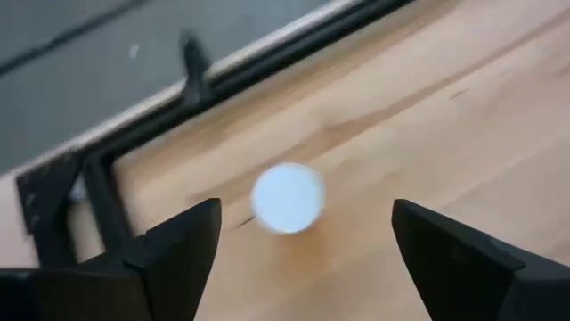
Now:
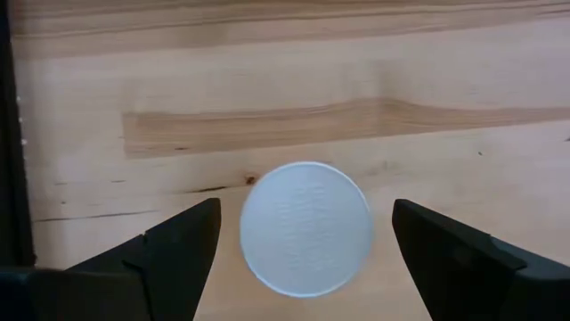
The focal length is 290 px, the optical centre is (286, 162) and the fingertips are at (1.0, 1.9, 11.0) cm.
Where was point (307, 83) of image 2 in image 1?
[278, 139]
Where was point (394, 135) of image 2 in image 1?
[342, 144]
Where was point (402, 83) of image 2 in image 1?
[336, 112]
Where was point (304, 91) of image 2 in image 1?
[278, 144]
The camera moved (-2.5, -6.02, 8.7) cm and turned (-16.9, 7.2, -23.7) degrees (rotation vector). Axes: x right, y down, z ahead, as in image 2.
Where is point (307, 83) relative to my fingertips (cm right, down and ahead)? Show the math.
In image 1: (278, 139)
Lens distortion: small
With the camera's turn undone = (278, 139) rotated by (16.9, -7.2, 23.7) degrees = (269, 41)
Disparity in y = 41 - 83 = -42 px
Pixels from centre = 41 - 162 = -121 px
Depth = (focal length · move down - pixels from centre · move ahead) / disparity = (290 · (-6.02) - (-121) · 8.7) / (-42) = (-1745.8 - (-1052.7)) / (-42) = -693.1 / (-42) = 16.5 cm
Right of the camera = (x - centre x) · depth / focal length = (307 - 286) · 16.5 / 290 = 1.2 cm
Down from the camera = (y - centre y) · depth / focal length = (83 - 162) · 16.5 / 290 = -4.5 cm
From the fingertips = (right, down, depth) - fingertips = (1.2, -4.5, 16.5) - (1.0, 1.9, 11.0) = (0.2, -6.4, 5.5) cm
Is that point where the fingertips would close? no
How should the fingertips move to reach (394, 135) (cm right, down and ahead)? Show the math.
In image 1: (342, 144)
Lens distortion: small
With the camera's turn undone = (342, 144) rotated by (16.9, -7.2, 23.7) degrees = (328, 76)
Disparity in x = 328 - 394 = -66 px
Pixels from centre = 328 - 286 = 42 px
Depth = (focal length · move right - pixels from centre · move ahead) / disparity = (290 · (-2.5) - 42 · 8.7) / (-66) = (-725 - 365.4) / (-66) = -1090.4 / (-66) = 16.5 cm
Right of the camera = (x - centre x) · depth / focal length = (394 - 286) · 16.5 / 290 = 6.1 cm
Down from the camera = (y - centre y) · depth / focal length = (135 - 162) · 16.5 / 290 = -1.5 cm
From the fingertips = (right, down, depth) - fingertips = (6.1, -1.5, 16.5) - (1.0, 1.9, 11.0) = (5.1, -3.4, 5.5) cm
Is that point where the fingertips would close? no
